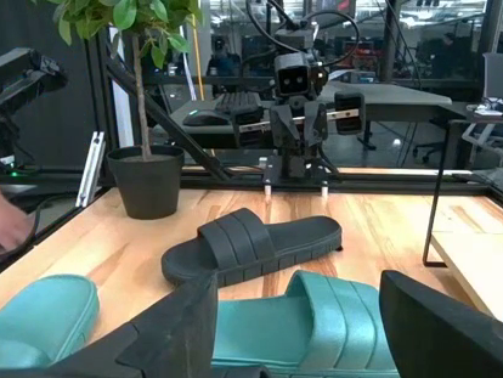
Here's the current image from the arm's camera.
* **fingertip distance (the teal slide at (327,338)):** 8 inches
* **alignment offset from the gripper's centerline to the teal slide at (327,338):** right 1 inch, down 5 inches
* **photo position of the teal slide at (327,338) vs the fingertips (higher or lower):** lower
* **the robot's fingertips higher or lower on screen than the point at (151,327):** higher
